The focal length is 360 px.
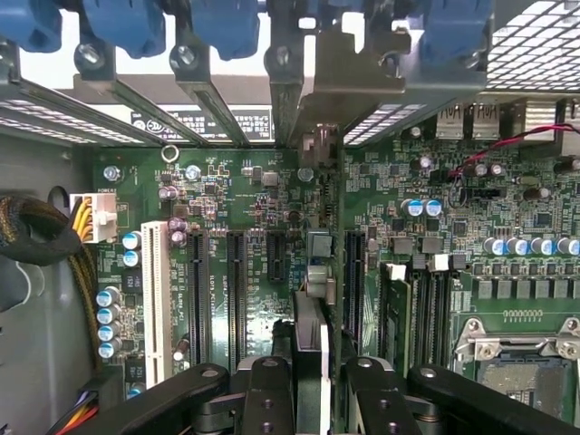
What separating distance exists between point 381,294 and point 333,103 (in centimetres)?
13.1

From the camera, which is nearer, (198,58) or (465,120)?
(198,58)

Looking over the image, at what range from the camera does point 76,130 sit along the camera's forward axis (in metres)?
0.13

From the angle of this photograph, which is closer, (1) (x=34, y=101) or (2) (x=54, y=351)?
(1) (x=34, y=101)

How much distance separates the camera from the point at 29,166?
14.7 centimetres

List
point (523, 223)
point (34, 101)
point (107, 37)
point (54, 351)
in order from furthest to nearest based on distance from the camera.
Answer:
1. point (523, 223)
2. point (54, 351)
3. point (34, 101)
4. point (107, 37)

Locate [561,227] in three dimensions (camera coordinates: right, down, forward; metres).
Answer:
(0.148, 0.003, 0.191)

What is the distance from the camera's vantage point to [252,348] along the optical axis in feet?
0.63

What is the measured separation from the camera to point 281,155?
18.5 centimetres

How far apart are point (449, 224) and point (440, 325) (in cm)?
5.4

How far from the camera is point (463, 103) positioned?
0.17m

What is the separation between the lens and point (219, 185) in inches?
7.29

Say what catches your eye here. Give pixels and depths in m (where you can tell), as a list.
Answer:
- thin dark gpu card (309, 308)
- green motherboard (508, 227): 0.191 m

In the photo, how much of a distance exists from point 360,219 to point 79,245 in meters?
0.13

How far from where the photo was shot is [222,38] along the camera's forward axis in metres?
0.07

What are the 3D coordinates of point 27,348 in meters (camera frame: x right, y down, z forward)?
(-0.109, 0.053, 0.147)

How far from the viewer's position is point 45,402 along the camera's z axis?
15.8cm

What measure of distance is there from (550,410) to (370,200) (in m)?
0.16
